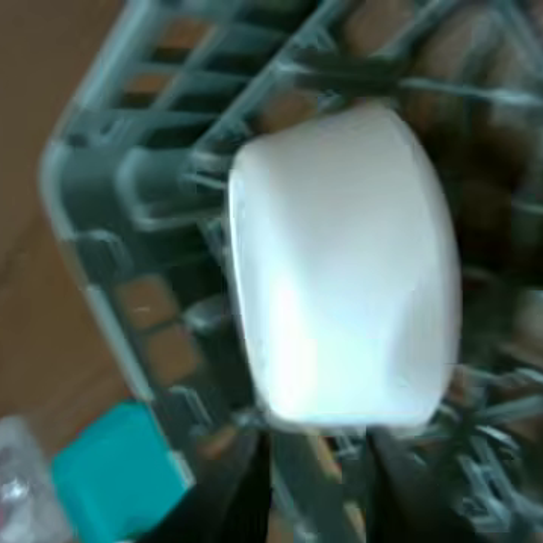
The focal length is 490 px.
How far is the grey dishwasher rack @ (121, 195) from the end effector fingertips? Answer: 23.4 cm.
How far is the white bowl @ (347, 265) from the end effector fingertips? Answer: 6.9 cm.
